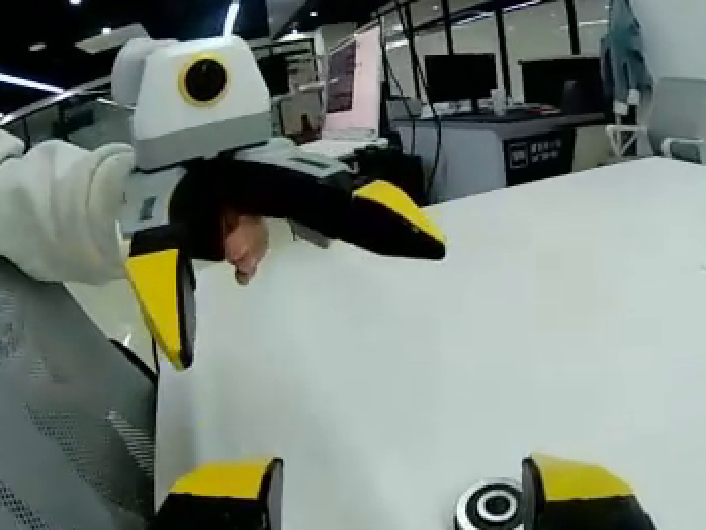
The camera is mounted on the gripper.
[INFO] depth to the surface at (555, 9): 2.995 m.
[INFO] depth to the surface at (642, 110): 1.891 m.
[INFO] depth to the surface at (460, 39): 4.198 m.
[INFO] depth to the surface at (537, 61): 2.955 m.
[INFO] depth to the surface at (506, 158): 2.078 m.
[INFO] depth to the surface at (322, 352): 0.373 m.
